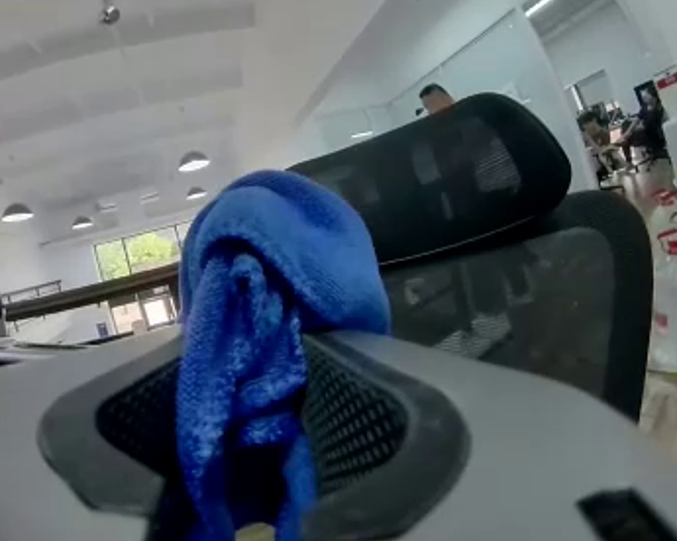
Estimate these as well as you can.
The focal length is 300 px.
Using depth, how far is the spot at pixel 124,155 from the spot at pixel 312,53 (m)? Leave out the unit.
4.46
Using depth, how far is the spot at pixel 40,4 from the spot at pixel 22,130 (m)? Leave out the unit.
2.43
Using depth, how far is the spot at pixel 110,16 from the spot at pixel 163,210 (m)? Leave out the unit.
4.79
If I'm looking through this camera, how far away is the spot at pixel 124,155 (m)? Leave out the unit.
4.38
